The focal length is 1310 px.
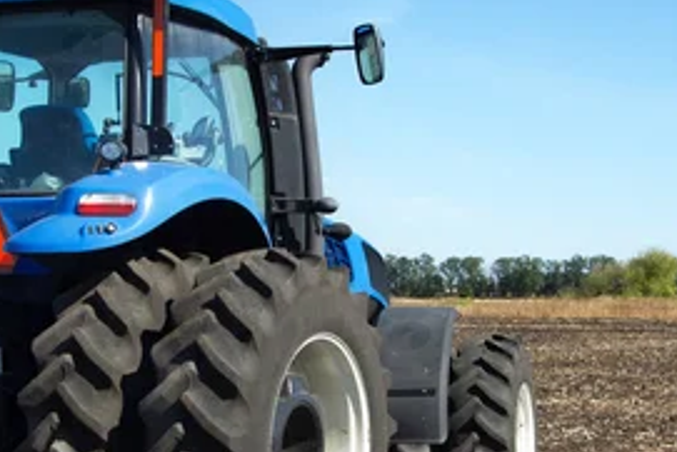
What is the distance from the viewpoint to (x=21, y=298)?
15.9ft

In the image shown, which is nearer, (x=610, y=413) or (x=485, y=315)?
(x=610, y=413)

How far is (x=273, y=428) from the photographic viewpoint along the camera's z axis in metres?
4.38

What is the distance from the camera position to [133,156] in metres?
4.78

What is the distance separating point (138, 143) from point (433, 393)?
6.49 feet

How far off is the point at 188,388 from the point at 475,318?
42.3 metres

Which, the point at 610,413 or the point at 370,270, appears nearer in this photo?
the point at 370,270

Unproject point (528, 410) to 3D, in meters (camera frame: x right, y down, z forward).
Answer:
(1.01, 0.99, 7.05)

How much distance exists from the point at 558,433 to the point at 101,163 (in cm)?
738

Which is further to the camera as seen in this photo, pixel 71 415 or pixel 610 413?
pixel 610 413

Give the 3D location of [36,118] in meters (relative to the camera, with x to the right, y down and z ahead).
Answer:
(-1.21, -0.43, 5.20)

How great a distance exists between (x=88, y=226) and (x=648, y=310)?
4633cm

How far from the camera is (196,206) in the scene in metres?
4.91

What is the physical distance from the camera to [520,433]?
6955mm

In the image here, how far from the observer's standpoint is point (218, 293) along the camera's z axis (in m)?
4.24

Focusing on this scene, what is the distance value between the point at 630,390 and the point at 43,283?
1217 cm

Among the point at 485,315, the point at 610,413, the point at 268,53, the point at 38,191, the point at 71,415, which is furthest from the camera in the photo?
the point at 485,315

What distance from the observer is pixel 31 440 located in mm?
4038

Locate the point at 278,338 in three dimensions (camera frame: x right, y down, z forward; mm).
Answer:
(-198, 370, 4311)

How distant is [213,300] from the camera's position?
13.9ft

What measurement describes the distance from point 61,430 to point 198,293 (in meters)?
0.62

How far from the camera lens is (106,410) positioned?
4.09 metres

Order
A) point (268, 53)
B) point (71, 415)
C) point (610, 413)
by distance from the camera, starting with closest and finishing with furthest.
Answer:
point (71, 415) → point (268, 53) → point (610, 413)
